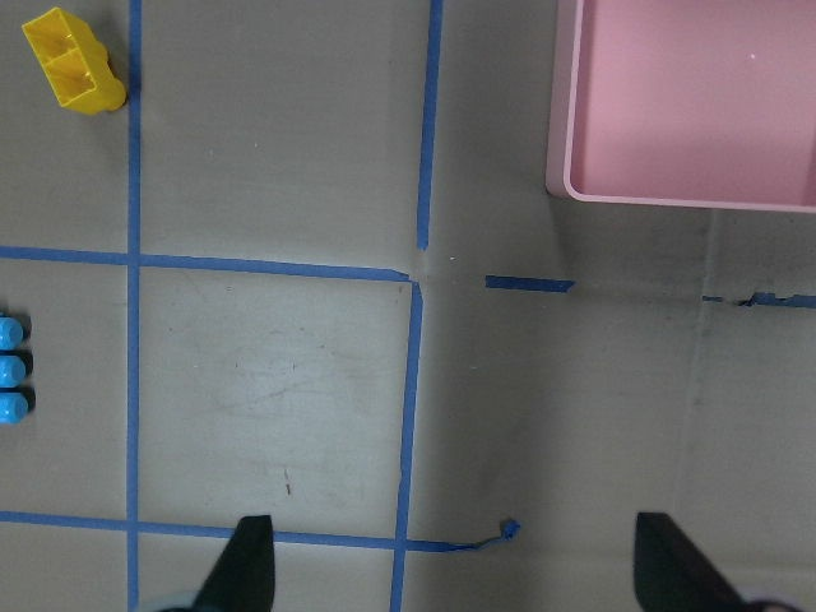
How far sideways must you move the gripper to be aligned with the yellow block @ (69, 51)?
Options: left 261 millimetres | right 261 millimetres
left 261 millimetres
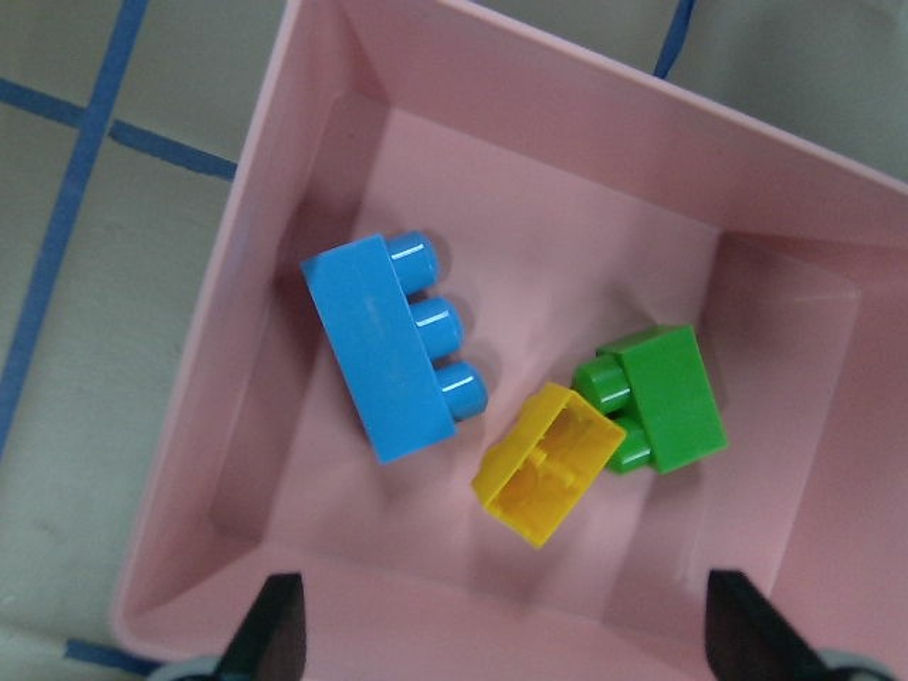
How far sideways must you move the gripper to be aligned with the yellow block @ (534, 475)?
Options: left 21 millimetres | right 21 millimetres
right 21 millimetres
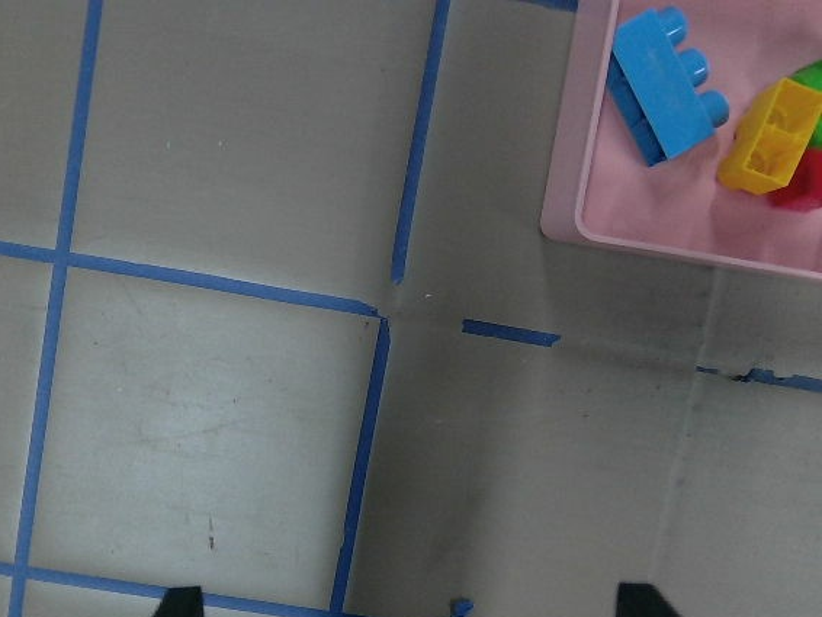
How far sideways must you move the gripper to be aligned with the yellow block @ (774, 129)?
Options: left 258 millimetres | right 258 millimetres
right 258 millimetres
